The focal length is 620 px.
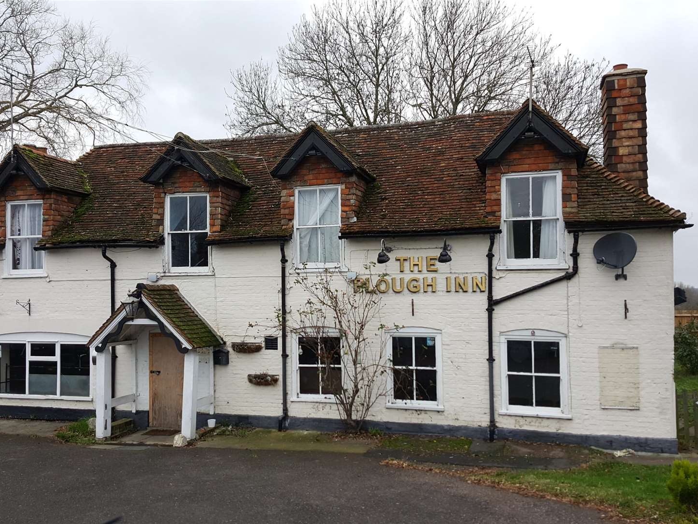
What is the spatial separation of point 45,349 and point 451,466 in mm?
10144

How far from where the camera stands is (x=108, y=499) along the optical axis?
29.8 feet

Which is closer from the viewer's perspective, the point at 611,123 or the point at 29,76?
the point at 611,123

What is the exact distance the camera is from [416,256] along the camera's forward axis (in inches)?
494

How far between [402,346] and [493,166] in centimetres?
404

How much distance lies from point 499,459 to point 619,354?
9.75 feet

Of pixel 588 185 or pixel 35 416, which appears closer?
pixel 588 185

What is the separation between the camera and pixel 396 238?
41.5 feet

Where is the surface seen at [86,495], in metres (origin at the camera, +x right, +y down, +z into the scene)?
(-3.95, 3.50, 9.27)

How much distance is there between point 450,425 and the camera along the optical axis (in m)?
12.3

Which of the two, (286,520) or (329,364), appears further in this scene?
(329,364)

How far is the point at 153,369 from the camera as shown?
1394 centimetres

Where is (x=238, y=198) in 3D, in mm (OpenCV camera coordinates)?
(-2636, -1516, 14722)

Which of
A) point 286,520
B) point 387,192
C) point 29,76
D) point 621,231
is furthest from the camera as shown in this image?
point 29,76

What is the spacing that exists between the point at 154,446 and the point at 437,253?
6.85 meters

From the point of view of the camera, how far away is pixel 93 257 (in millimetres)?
14455

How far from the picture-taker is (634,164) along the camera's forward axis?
1251 centimetres

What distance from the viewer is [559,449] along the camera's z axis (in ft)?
37.3

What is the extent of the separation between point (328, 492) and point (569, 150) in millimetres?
7469

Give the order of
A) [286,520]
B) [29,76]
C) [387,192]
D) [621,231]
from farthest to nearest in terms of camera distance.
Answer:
[29,76] → [387,192] → [621,231] → [286,520]

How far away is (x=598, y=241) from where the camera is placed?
449 inches

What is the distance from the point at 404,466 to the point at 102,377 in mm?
6596

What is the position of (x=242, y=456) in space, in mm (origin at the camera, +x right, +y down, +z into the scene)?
(-1963, 3562, 11364)
